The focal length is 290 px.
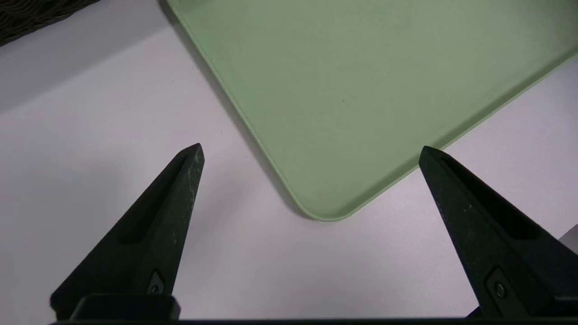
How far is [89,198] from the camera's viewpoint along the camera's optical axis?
0.767ft

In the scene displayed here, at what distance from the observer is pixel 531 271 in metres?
0.067

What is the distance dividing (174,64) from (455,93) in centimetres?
26.9

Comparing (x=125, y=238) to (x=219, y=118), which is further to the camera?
(x=219, y=118)

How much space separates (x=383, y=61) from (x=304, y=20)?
0.278 ft

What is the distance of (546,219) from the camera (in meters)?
0.287

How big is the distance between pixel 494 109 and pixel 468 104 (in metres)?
0.028

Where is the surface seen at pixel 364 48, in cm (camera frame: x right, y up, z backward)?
(7.3, 11.1, -27.8)

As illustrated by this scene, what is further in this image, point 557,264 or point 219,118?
point 219,118

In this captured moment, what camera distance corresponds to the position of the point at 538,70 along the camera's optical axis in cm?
30.2

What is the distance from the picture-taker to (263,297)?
24.3 centimetres

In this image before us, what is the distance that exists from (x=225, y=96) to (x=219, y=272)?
0.150 metres

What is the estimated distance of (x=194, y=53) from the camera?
258 millimetres

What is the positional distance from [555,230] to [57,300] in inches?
15.32

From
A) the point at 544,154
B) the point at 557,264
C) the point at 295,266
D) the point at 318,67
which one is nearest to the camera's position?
the point at 557,264

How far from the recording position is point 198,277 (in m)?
0.238

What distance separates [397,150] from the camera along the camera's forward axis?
272mm

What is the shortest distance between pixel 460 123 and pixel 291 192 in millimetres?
182

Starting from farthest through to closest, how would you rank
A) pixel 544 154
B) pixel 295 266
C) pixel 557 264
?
1. pixel 544 154
2. pixel 295 266
3. pixel 557 264

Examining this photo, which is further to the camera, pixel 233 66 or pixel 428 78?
pixel 428 78

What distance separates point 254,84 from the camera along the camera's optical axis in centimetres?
26.0

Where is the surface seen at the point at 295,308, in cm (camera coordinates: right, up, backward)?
(0.6, -12.2, -24.6)

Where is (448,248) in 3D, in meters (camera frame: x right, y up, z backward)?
(0.149, -0.079, -0.270)
